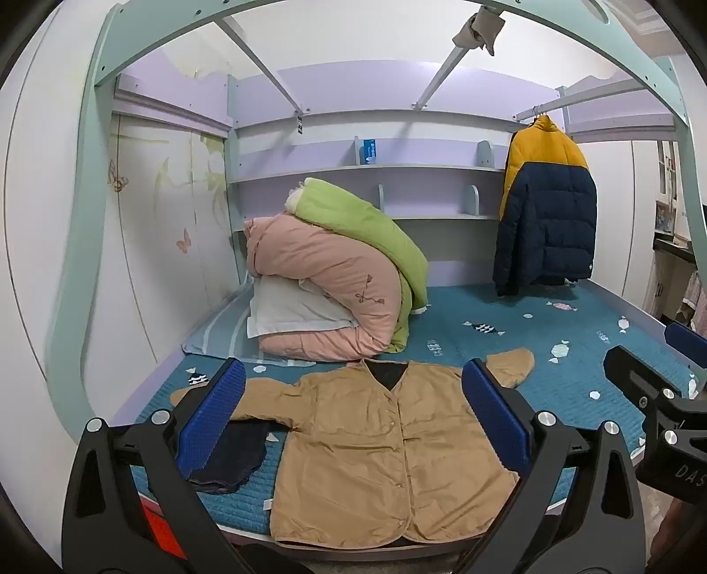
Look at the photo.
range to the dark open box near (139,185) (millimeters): Not in the image
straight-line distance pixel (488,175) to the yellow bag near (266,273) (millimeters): Not found
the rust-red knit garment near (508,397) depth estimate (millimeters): Rust-red knit garment not visible
pixel of the pillow: (292,309)
Distance (the blue bed near (553,353), pixel (423,326)) (millimeters): 530
pixel (442,217) depth (from camera) (millimeters): 1198
the dark blue garment near (230,459) distance from viewpoint (millimeters): 431
pixel (472,91) z-depth (millimeters): 1047
pixel of the tan button-front jacket: (376,446)
